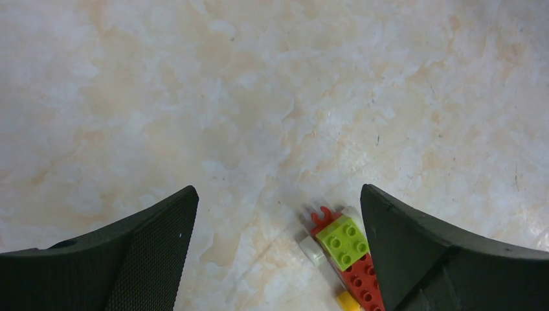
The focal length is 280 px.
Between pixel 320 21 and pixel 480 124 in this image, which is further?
pixel 480 124

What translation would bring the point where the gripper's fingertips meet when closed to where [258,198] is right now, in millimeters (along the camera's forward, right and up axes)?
(116, -19, -21)

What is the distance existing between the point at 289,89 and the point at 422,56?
15.5 centimetres

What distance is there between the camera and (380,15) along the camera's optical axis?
0.30 m

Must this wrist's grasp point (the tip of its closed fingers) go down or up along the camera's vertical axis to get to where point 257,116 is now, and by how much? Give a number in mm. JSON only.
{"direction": "up", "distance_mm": 57}

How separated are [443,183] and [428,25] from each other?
0.17 metres

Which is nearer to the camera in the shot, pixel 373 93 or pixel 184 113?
pixel 184 113

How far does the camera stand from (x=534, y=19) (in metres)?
0.33

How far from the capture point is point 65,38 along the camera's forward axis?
0.25 meters

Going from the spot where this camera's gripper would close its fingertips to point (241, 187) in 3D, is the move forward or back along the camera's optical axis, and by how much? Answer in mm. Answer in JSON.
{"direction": "forward", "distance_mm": 114}

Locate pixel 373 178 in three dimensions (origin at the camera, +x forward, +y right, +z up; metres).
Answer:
(0.285, 0.097, -0.023)

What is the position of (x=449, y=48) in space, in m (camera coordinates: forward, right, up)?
(0.310, 0.191, 0.119)

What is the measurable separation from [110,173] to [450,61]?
1.206ft

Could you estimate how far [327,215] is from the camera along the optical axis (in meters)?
0.25

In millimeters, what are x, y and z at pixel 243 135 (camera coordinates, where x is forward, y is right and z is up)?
(267, -34, 19)

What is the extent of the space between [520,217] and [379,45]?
24.8cm

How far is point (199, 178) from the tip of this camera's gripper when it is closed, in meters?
0.13

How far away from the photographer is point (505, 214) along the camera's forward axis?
30.7cm

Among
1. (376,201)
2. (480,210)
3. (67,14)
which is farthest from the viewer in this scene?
(480,210)

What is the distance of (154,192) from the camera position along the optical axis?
251mm

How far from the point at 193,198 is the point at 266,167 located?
12.7cm

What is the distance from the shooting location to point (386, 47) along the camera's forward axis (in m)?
0.30

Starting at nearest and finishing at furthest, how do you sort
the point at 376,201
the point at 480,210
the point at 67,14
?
the point at 376,201 < the point at 67,14 < the point at 480,210

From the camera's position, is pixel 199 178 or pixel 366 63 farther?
pixel 366 63

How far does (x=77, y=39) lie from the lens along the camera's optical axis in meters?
0.25

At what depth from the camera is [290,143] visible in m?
0.27
